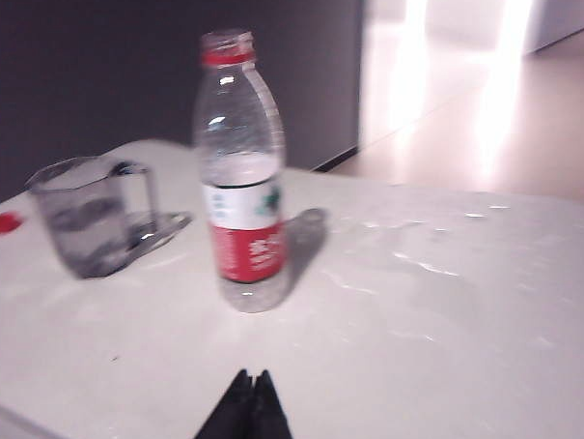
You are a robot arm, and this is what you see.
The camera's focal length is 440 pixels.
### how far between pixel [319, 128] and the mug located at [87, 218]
~215.5 cm

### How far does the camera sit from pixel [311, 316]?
~38.9 cm

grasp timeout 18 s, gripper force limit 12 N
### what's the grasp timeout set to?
The grasp timeout is 18 s.

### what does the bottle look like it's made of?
It looks like clear plastic.

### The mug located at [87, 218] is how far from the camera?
~41.4 cm

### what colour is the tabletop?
White

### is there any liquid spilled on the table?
Yes, there are wet patches on the table.

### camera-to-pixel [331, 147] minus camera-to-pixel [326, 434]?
~235.3 cm

